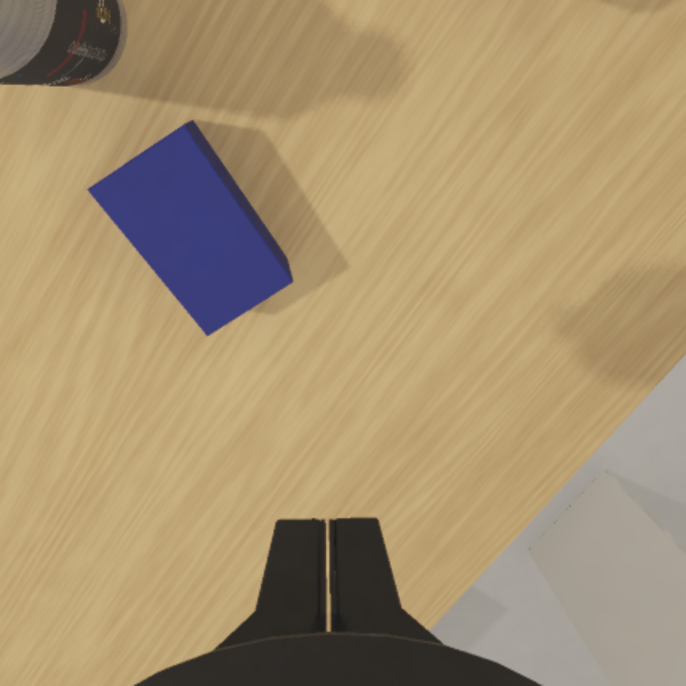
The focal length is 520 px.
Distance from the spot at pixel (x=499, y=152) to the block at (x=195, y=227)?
approx. 0.174 m

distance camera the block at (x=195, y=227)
approx. 0.237 m

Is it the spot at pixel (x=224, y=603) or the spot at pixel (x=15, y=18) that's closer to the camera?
the spot at pixel (x=15, y=18)

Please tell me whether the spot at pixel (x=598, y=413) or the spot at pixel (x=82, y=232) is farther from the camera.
the spot at pixel (x=598, y=413)

